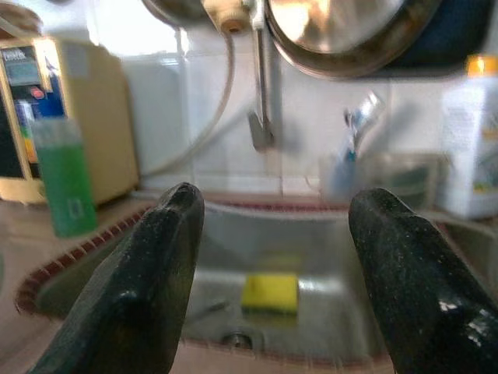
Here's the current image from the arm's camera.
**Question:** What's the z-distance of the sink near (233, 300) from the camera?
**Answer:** 56.2 centimeters

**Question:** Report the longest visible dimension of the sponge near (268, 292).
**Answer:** 9.8 centimeters

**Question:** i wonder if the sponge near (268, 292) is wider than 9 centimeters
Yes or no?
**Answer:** No

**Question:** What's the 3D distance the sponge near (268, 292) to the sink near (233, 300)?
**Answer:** 6.8 centimeters

